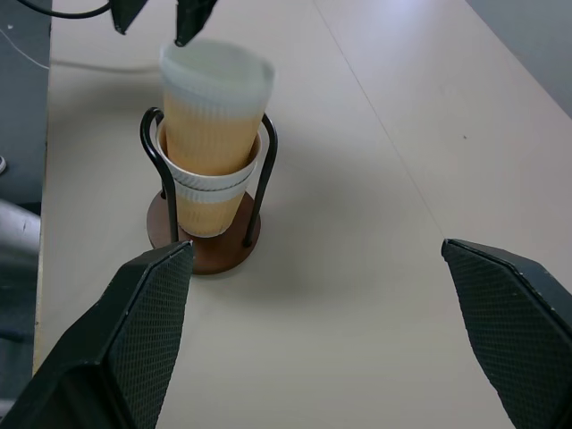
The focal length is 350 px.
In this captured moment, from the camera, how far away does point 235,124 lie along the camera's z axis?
203 millimetres

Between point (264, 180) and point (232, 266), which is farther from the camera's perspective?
point (232, 266)

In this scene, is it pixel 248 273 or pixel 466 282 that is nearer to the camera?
pixel 466 282

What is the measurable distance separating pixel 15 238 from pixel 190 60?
1.215 feet

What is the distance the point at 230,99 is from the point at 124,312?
14.8 cm

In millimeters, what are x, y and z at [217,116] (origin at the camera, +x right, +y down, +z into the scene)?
(-36, -54, 194)

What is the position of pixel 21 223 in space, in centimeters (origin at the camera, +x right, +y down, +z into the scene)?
(-31.8, 1.0, 42.7)

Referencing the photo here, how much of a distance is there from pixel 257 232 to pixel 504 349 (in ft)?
0.898

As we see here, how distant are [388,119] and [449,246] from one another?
1.377 ft

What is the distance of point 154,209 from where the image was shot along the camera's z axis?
327 millimetres

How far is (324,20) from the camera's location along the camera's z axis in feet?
1.901

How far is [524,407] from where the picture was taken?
0.229 ft

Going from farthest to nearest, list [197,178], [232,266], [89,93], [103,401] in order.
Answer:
1. [89,93]
2. [232,266]
3. [197,178]
4. [103,401]

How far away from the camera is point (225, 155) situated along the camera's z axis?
8.70 inches

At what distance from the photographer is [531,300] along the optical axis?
0.219 feet

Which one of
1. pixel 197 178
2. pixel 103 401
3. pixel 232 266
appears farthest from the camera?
pixel 232 266

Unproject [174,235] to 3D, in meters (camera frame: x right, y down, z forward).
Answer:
(-0.080, 0.015, 0.263)

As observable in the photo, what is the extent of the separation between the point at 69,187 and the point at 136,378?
1.035 feet

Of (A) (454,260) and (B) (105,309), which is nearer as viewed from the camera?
(B) (105,309)

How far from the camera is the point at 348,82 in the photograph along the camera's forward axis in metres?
0.506

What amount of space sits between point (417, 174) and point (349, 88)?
16.0 cm

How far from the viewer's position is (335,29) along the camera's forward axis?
1.878ft

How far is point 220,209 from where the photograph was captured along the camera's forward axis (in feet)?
0.864
